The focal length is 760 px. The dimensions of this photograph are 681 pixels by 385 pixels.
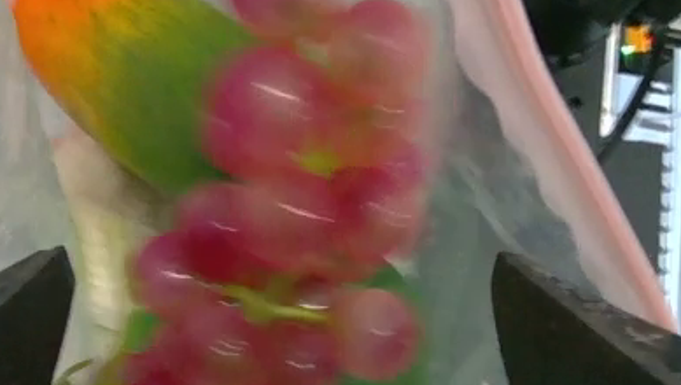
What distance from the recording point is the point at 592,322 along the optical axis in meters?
0.107

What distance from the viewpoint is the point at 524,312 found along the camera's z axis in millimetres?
134

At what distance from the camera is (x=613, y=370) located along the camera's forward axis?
0.322 ft

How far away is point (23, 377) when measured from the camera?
0.121 metres
